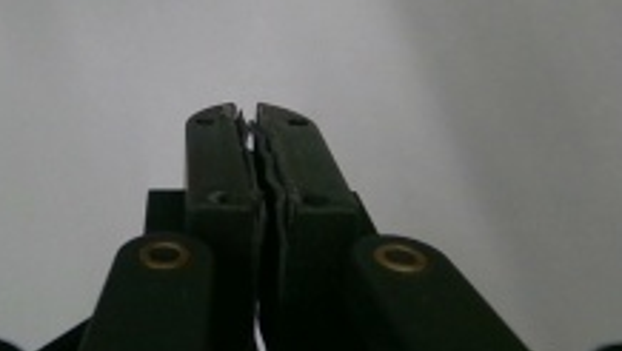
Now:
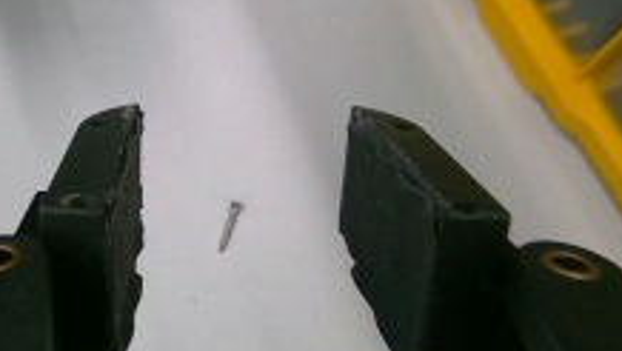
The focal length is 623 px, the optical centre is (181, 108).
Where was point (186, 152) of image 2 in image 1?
[226, 49]
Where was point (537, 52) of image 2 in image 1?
out of view
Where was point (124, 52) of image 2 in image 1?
out of view
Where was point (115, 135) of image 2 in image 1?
on the gripper
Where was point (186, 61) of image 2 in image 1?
out of view
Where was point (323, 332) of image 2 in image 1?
hidden
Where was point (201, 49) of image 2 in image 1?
out of view
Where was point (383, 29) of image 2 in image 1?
out of view
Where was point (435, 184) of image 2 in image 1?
on the gripper
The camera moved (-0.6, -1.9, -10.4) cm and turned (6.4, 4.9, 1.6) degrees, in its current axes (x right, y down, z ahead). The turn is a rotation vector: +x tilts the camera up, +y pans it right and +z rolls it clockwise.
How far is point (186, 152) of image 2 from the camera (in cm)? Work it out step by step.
Match in image 1: (226, 49)
Lens distortion: small
With the camera's turn undone = (226, 49) rotated by (-6.4, -4.9, -1.6) degrees = (172, 118)
Parallax in y = 118 - 152 = -34 px
Pixels from centre = 118 - 108 = 10 px
Depth = (focal length × move down - pixels from centre × move ahead) / parallax = (623 × (-1.9) - 10 × (-10.4)) / (-34) = (-1183.7 - (-104)) / (-34) = -1079.7 / (-34) = 31.8 cm
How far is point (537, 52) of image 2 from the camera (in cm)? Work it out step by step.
Match in image 1: out of view, so can't triangulate
Depth ≈ 30.0 cm
